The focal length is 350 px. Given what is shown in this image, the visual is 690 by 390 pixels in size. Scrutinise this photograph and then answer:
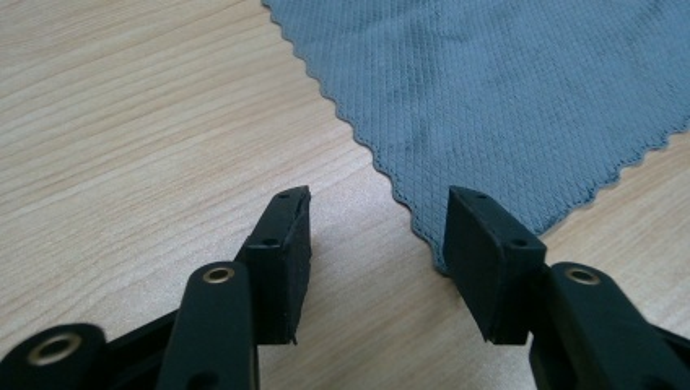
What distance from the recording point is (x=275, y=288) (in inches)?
2.78

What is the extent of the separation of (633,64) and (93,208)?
22.2 cm

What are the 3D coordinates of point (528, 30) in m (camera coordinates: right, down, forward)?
(0.085, -0.077, 0.163)

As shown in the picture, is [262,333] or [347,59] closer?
[262,333]

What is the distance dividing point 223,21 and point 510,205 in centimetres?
15.0

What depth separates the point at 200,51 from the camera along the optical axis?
0.157 m

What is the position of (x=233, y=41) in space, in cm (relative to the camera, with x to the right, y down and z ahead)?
(-5.1, -7.0, 16.0)

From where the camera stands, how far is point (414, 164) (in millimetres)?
126

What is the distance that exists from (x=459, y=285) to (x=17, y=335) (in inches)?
4.90

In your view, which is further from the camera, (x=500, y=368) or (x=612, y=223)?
(x=612, y=223)

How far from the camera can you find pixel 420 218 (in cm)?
11.6

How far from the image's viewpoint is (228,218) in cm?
11.7

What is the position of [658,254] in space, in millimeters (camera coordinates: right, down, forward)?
(98, 19, 110)

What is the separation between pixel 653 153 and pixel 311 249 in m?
0.130

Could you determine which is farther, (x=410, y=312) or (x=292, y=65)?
(x=292, y=65)

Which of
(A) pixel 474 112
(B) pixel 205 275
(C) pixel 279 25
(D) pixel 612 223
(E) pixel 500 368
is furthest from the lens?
(C) pixel 279 25

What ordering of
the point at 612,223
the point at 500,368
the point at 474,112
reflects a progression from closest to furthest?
the point at 500,368 → the point at 612,223 → the point at 474,112

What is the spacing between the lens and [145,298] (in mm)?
104

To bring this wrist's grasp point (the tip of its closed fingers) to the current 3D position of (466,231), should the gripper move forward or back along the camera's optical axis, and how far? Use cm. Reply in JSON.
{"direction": "back", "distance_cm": 3.1}

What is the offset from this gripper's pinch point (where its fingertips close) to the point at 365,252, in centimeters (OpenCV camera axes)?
(-0.3, 1.0, -0.3)

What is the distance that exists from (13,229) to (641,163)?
0.713 ft

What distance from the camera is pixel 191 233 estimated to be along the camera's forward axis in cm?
11.4

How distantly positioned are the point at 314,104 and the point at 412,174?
49 mm

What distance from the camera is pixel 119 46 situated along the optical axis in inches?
6.23

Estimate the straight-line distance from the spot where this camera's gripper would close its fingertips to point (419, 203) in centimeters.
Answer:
1.7

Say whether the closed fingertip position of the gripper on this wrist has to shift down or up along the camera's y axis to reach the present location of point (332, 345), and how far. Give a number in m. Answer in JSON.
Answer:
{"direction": "down", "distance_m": 0.034}

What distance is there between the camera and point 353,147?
0.429 feet
